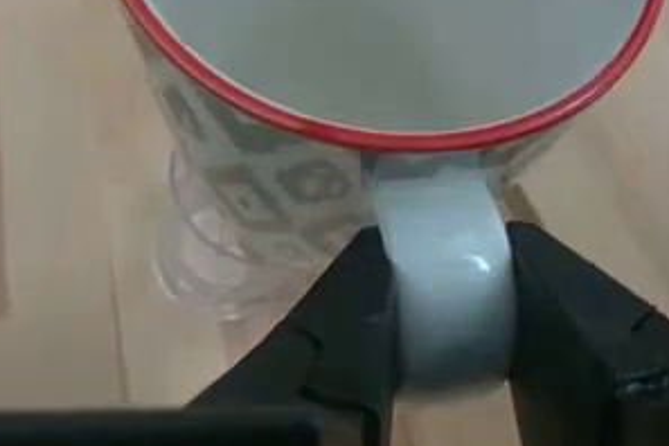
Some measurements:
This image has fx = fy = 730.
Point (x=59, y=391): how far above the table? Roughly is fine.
0 cm
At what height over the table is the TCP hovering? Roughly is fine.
24 cm
